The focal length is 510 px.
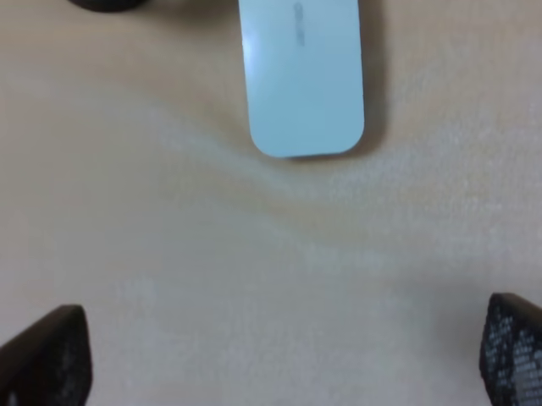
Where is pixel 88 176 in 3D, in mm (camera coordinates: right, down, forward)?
(-107, -18, 303)

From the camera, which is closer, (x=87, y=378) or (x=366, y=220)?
(x=87, y=378)

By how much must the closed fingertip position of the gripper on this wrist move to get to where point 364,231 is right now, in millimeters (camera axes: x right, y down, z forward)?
(50, -16, 170)

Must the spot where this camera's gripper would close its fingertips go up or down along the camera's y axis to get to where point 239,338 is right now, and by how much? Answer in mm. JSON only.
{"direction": "down", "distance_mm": 48}

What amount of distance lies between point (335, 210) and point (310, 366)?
9.4cm

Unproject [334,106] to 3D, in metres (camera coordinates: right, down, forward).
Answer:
(0.035, -0.052, 0.267)

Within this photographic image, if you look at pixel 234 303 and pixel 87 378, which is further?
pixel 234 303

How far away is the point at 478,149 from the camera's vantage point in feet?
0.92

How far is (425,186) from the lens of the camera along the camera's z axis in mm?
284

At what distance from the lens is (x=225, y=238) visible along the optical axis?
29.8 centimetres

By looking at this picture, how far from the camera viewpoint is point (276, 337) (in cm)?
30.2

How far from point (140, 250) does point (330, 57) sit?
155mm

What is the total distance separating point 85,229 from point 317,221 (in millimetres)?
138

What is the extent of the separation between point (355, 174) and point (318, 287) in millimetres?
68

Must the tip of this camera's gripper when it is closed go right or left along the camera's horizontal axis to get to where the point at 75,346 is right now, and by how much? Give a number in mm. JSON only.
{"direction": "left", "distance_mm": 48}

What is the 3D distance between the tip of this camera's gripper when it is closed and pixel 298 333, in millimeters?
186

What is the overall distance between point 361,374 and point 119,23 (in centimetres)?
24.6

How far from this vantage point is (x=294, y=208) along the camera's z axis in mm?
293

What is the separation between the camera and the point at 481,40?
0.904 feet

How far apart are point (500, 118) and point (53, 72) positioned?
253mm

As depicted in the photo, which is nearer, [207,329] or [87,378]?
[87,378]

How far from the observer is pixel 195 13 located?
292 mm

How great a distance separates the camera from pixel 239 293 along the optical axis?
30.1 cm

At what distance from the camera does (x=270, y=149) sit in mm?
274

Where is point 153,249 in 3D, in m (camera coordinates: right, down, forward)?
(-0.068, 0.025, 0.303)
